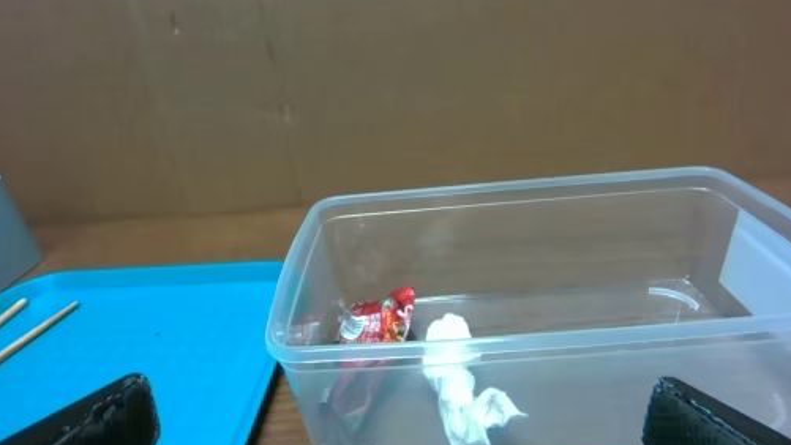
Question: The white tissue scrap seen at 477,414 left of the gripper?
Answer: No

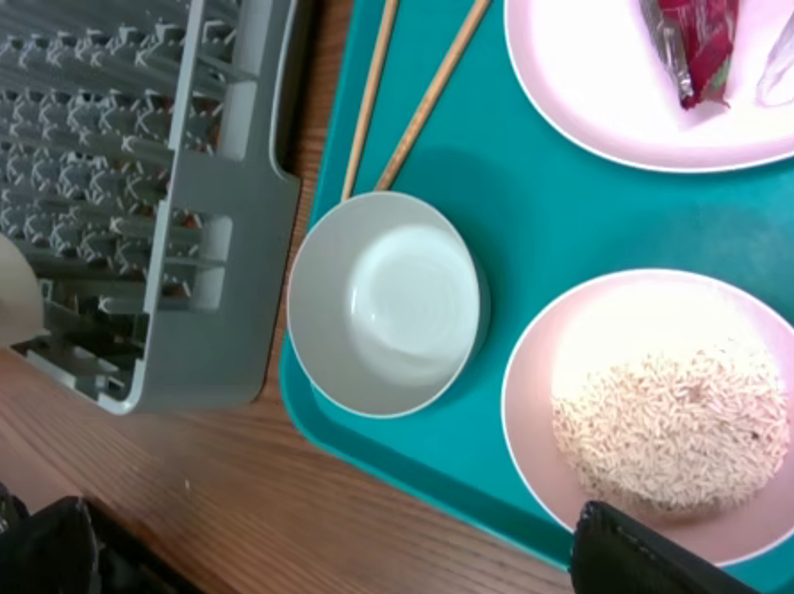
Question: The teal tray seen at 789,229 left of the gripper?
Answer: No

